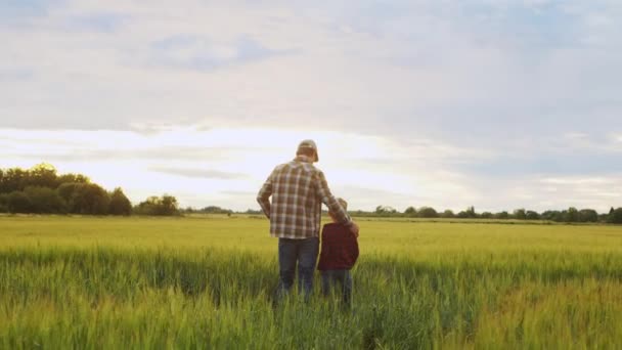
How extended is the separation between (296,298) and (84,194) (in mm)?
68885

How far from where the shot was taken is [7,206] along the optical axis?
65.0 metres

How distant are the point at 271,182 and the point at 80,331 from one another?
415 cm

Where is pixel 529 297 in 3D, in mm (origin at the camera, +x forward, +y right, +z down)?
(8078, 3057, 1711)

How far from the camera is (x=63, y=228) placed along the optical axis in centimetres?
2662

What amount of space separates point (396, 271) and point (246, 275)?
3197 mm

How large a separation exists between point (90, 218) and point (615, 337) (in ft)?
179

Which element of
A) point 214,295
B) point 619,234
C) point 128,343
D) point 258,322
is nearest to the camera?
point 128,343

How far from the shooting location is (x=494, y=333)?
16.7ft

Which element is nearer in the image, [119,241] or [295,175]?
[295,175]

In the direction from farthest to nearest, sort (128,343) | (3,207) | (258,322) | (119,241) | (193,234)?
(3,207) > (193,234) > (119,241) > (258,322) > (128,343)

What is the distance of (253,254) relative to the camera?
40.3ft

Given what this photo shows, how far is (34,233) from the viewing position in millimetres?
21766

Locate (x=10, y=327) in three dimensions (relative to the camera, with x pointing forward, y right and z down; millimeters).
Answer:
(4789, -2492, 1269)

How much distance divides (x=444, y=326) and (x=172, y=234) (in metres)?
16.2

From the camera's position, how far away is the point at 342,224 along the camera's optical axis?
7.80 metres

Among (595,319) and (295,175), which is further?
(295,175)

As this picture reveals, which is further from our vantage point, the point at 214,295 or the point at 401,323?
the point at 214,295

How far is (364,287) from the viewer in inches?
377

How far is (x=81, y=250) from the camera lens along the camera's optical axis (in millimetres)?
13102

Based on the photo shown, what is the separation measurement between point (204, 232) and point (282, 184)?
17019 mm

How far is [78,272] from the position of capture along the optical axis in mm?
11219

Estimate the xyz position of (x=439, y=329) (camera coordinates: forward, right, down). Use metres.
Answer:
(5.98, 1.33, 1.60)
